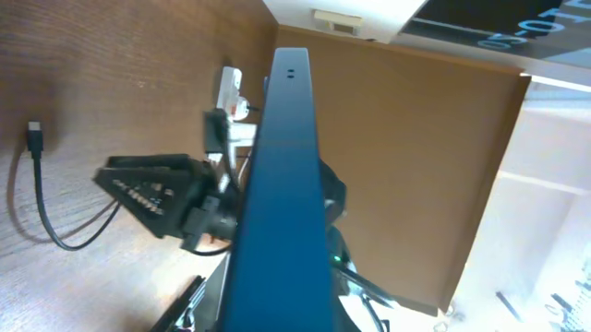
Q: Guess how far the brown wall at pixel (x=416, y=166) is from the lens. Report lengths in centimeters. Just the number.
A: 98.5
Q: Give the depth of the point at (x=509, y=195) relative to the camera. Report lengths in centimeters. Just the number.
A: 229.2
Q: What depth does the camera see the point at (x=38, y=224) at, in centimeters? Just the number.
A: 28.6
